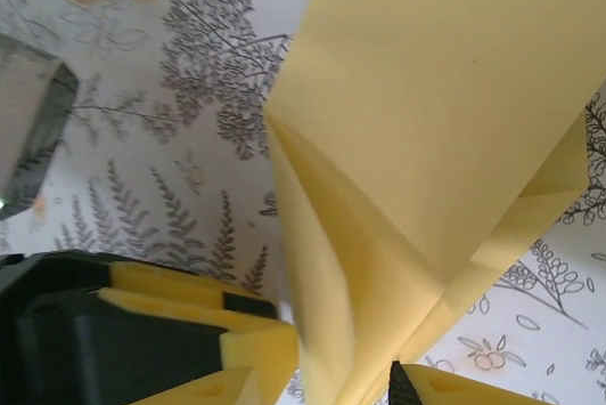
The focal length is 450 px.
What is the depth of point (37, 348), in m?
0.103
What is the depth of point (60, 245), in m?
0.245
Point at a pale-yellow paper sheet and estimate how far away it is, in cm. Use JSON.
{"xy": [445, 64], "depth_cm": 12.6}
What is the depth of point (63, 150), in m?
0.230
